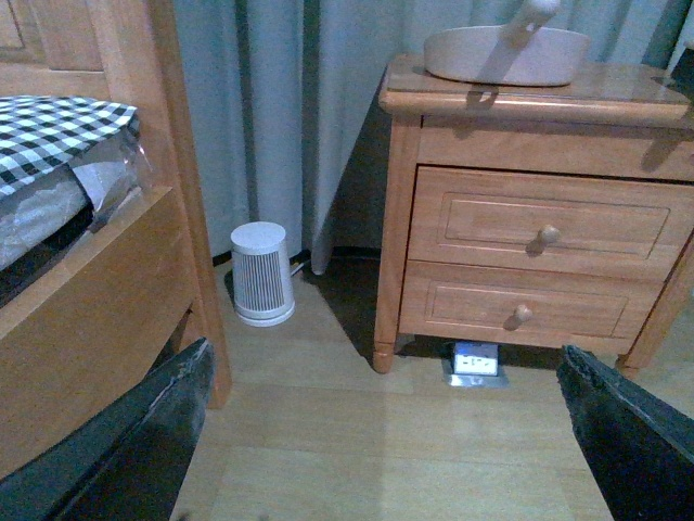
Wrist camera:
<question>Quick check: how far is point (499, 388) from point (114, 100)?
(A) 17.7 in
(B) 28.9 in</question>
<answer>B</answer>
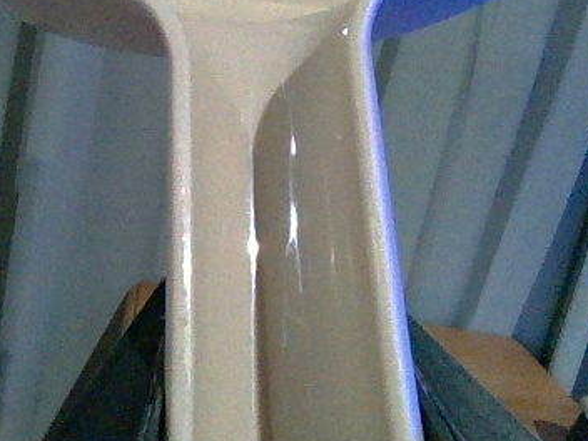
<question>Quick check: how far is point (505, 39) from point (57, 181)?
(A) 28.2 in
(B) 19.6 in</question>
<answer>B</answer>
